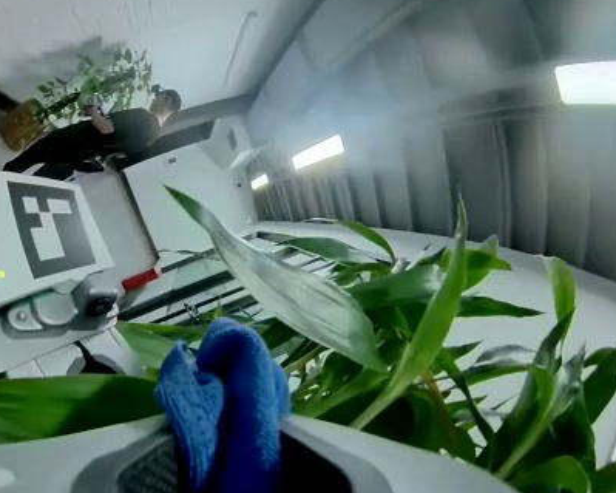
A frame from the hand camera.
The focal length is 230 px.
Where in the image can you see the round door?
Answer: round door not visible
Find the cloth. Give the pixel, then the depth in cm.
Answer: 224,411, 7.1 centimeters
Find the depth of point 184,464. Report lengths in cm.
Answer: approx. 5.3 centimeters
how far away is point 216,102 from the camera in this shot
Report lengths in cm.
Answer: approx. 387.6 centimeters
